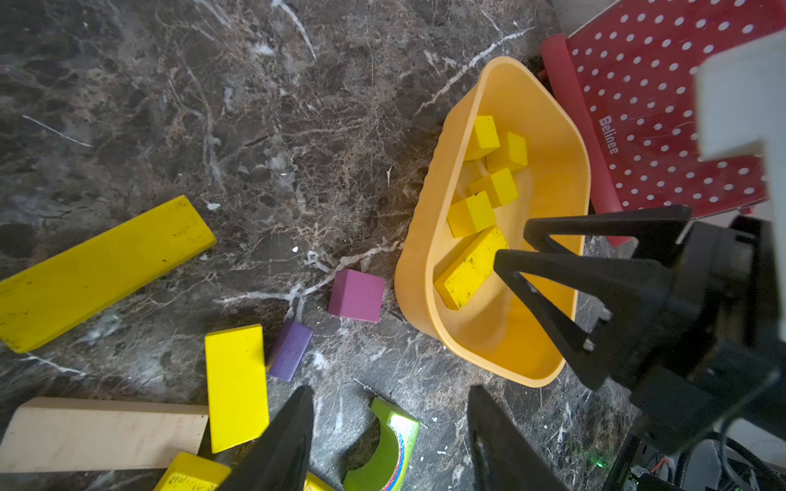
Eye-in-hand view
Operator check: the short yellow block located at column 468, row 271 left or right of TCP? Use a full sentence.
With the gripper as reference, the short yellow block located at column 468, row 271 sits to the right.
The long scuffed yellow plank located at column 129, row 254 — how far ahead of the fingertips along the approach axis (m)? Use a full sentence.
The forward offset of the long scuffed yellow plank located at column 129, row 254 from the gripper's fingertips along the approach axis is 0.064 m.
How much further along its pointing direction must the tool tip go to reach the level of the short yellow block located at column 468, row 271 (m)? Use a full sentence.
The short yellow block located at column 468, row 271 lies ahead of the gripper tips, along the gripper axis, by 0.152 m.
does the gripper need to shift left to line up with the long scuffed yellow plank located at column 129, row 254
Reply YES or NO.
YES
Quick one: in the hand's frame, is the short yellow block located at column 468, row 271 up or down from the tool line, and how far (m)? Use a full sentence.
The TCP, moving up or down in the gripper's own frame to center on the short yellow block located at column 468, row 271, needs to go 0.047 m down.
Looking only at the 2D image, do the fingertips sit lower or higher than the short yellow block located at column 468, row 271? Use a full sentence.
In the 2D image, the fingertips appear lower than the short yellow block located at column 468, row 271.
